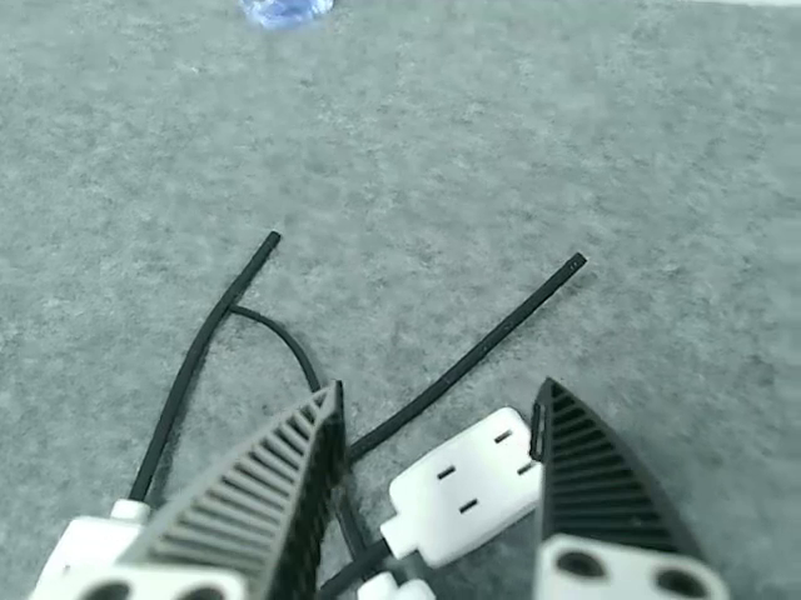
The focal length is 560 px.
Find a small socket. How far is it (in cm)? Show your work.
Pixel: (471, 489)
Opposite edges: (434, 448), (489, 537)
Size in the image = sqrt((489 - 434)^2 + (537 - 448)^2) = 105 px
Physical size ≈ 3.1 cm
Depth = focal length * physical size / size in the image = 560 * 3.1 / 105 = 16.5 cm
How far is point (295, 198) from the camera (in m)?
0.279
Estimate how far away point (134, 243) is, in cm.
27.0
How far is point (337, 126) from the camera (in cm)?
30.7
